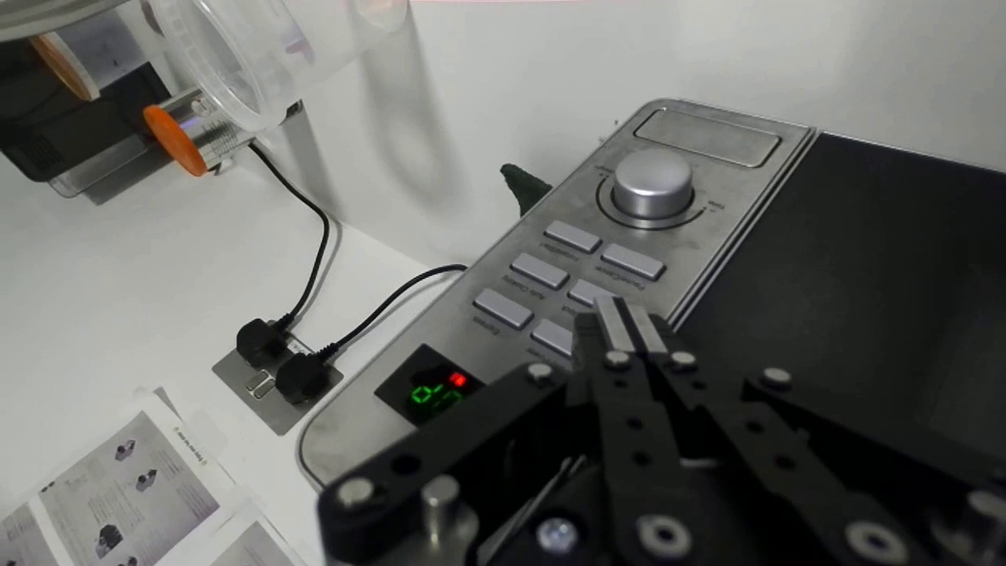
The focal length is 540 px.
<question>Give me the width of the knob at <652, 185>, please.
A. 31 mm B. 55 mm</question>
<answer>A</answer>
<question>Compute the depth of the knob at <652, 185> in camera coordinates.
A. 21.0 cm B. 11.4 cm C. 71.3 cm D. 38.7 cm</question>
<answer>A</answer>
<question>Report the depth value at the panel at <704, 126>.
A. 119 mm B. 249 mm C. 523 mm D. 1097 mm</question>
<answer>B</answer>
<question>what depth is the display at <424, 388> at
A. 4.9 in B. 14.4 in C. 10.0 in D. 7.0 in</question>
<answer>D</answer>
